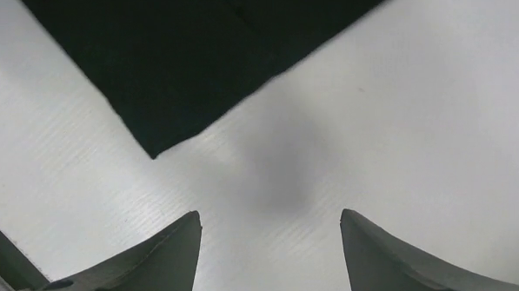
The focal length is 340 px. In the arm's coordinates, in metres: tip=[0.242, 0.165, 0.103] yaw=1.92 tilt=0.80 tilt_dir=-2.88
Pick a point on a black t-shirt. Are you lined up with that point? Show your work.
Black t-shirt: pixel (212, 37)
Spot straight below the gripper: (260, 186)
Gap right in the image ≈ -0.032 m
Gap up in the image ≈ 0.102 m
Image right, in the arm's axes = (cos(yaw), sin(yaw)) = (cos(1.92), sin(1.92)) = (-0.342, 0.940)
Image up, in the arm's axes = (-sin(yaw), cos(yaw)) = (-0.940, -0.342)
Move = gap right · image right + gap up · image up = -0.032 · (-0.342, 0.940) + 0.102 · (-0.940, -0.342) = (-0.085, -0.065) m
Target = tip + move = (0.242, 0.165) + (-0.085, -0.065) = (0.157, 0.100) m
Distance to move = √((-0.085)² + (-0.065)²) = 0.107 m
Lined up (within 0.02 m)? 0.107 ≥ 0.02, so no
